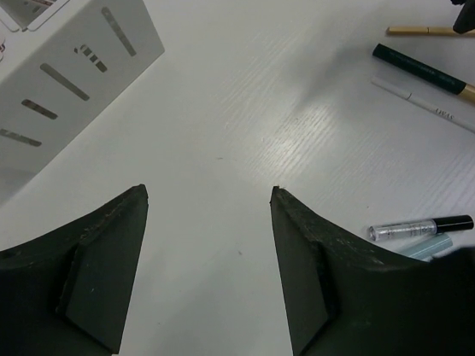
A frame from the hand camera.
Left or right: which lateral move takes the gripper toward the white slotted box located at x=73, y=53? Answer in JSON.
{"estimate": "left"}
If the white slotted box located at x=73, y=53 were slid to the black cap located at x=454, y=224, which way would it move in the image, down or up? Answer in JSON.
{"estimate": "down"}
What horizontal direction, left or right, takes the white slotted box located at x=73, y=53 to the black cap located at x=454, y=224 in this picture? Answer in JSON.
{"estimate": "right"}
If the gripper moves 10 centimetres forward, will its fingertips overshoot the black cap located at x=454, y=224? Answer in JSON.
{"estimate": true}
